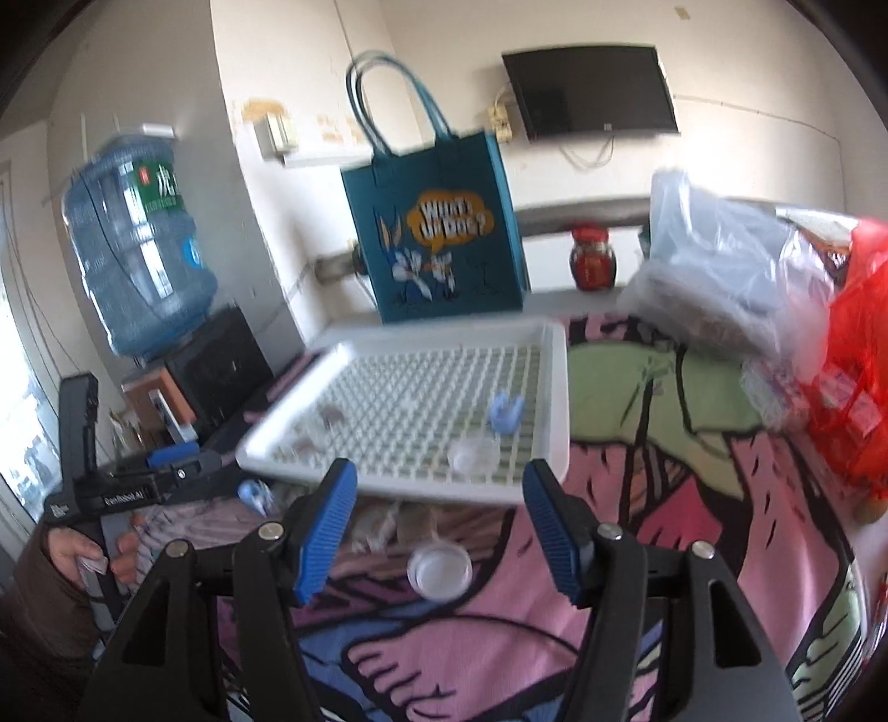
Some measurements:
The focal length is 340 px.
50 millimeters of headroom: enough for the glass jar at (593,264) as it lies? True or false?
false
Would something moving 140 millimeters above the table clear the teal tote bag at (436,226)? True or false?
false
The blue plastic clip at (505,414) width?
Just about 28 millimeters.
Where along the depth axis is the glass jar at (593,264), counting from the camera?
That's 487 millimeters.
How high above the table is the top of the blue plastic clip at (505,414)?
Its top is 29 millimeters up.
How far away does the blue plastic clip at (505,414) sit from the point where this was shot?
Roughly 272 millimeters from the viewpoint.
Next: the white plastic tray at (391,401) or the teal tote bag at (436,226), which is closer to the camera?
The white plastic tray is in front.
